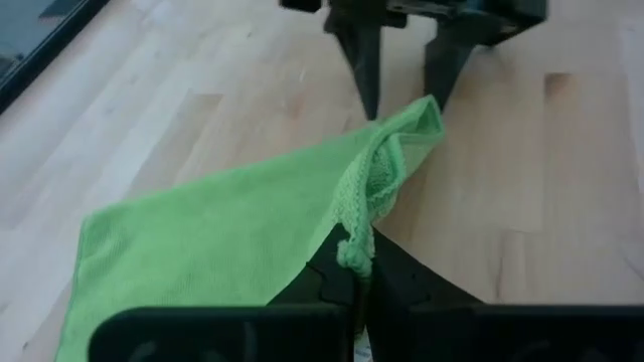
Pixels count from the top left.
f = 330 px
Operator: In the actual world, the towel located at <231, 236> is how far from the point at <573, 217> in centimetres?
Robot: 21.6 centimetres
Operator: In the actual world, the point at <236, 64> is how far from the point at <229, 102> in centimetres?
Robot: 5.5 centimetres
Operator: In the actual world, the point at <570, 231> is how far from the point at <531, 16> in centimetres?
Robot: 14.5 centimetres
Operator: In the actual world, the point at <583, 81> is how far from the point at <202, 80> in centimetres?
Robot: 34.0 centimetres
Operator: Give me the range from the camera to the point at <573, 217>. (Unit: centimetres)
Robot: 18.7 centimetres
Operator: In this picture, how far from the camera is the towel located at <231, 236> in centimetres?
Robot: 23.2 centimetres
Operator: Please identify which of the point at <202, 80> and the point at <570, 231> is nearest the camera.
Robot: the point at <570, 231>
